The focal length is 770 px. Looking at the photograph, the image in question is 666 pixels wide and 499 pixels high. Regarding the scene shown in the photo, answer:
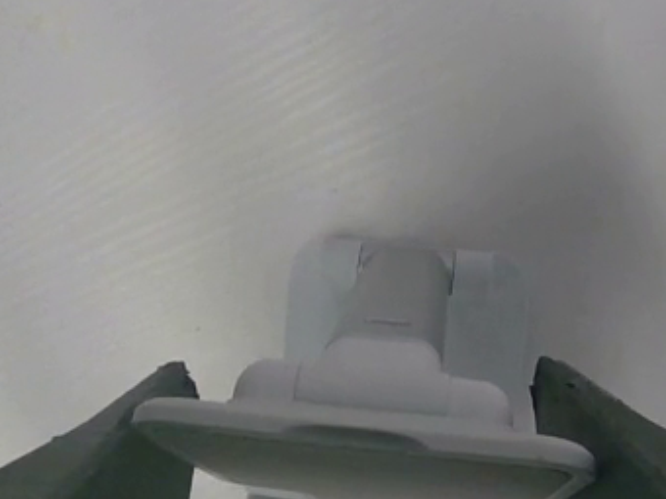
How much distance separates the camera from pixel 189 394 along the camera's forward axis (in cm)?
13.6

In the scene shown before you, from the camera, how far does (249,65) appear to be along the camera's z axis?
228 mm

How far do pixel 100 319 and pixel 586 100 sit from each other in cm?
15.6

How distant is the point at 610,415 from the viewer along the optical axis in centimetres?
10.7

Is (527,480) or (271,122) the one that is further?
(271,122)

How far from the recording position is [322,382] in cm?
13.3

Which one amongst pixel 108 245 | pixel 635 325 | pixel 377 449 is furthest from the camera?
pixel 108 245

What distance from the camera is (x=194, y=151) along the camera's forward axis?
23.1 centimetres

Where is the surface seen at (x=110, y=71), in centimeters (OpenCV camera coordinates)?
(-6.6, -5.3, 23.6)

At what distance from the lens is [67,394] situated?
235mm

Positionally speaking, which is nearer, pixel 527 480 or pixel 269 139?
pixel 527 480

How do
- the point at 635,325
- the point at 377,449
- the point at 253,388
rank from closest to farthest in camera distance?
the point at 377,449, the point at 253,388, the point at 635,325

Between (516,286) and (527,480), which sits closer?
(527,480)

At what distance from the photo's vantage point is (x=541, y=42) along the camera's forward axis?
0.21 meters

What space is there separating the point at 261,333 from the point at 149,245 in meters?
0.04

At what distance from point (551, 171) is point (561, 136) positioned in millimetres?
10

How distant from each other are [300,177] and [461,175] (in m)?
0.05

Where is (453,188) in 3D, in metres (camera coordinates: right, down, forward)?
(0.034, -0.017, 0.218)

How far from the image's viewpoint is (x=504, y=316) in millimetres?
214

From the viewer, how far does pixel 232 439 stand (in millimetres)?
112

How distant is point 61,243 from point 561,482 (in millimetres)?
176

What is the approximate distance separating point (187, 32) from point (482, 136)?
93 millimetres

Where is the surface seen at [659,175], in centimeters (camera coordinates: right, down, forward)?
(9.1, -2.1, 20.8)
